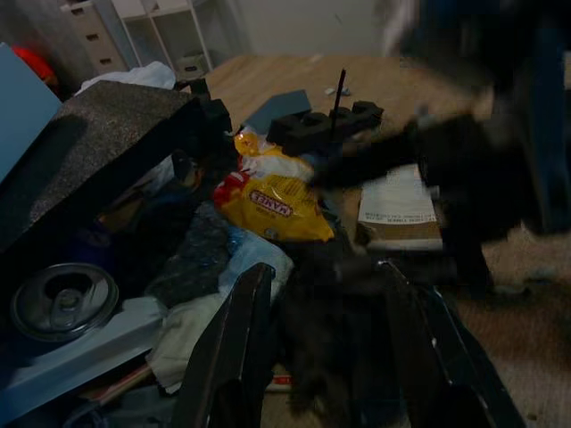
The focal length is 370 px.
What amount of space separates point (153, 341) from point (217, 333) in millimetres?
165

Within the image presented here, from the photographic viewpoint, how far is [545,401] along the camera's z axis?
7.58 inches

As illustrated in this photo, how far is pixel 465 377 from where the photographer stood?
0.067 m

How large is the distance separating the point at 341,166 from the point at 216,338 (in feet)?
0.574

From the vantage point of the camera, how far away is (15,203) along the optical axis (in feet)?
0.655

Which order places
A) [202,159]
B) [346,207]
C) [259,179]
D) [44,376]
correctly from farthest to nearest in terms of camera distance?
[202,159], [346,207], [259,179], [44,376]

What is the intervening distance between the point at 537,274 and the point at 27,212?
0.310 m

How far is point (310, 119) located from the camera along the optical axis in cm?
34.0

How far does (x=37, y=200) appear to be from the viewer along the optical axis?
197mm

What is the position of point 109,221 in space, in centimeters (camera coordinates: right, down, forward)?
(-12.4, 0.6, 25.3)

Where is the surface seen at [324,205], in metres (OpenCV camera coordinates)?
(0.030, -0.007, 0.321)

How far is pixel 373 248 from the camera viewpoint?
28.5 centimetres

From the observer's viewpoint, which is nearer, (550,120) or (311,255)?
(550,120)

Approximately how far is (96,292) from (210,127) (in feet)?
0.770

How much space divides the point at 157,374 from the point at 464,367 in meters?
0.183

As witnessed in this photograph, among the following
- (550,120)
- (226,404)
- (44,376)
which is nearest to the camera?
(226,404)

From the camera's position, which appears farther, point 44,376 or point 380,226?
point 380,226

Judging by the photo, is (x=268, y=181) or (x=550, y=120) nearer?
(x=550, y=120)

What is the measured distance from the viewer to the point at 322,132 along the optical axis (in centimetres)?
31.3

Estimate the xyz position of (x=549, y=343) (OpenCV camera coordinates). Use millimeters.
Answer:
(150, 75, 213)

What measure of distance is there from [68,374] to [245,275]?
166 millimetres

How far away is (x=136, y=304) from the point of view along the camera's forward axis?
0.231 m

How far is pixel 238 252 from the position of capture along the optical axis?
9.07 inches
